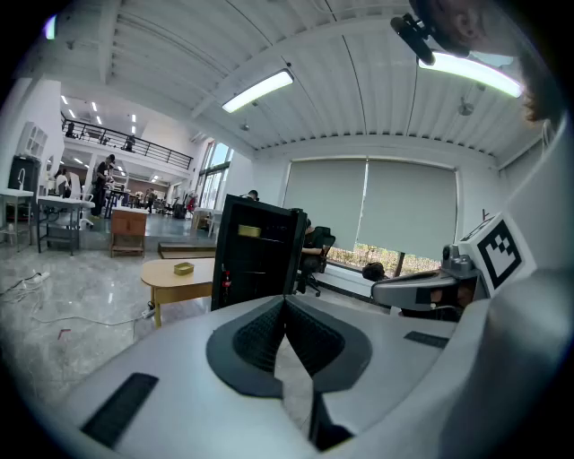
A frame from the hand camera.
### From this vantage point, how far off is the spot at column 371, row 175? Reply in plain English.
Approximately 2.17 meters.

### How far into the scene is the spot at column 309, row 134, counting from the camera? Reply in plain English.
The depth is 2.38 meters.

### Need depth of the spot at column 365, row 145 from the camera. Reply in plain English.
Close to 2.04 meters.

### How far is the spot at column 372, row 231 from where the picture was taken? Reply in plain English.
The depth is 2.17 meters.

